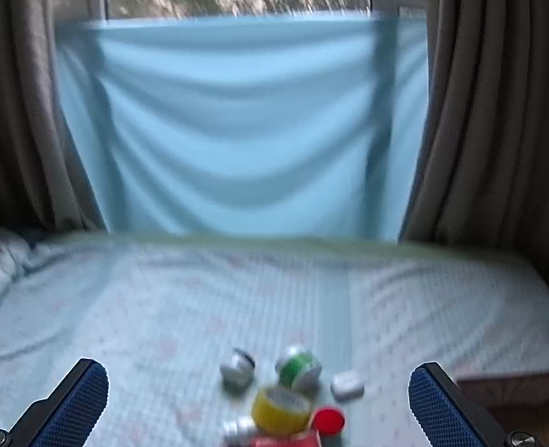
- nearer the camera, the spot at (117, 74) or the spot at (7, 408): The spot at (7, 408).
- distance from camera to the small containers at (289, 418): 0.528 meters.
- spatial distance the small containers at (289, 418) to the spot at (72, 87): 1.257 meters.
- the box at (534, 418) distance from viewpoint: 0.522 meters.
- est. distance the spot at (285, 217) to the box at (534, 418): 1.010 meters.
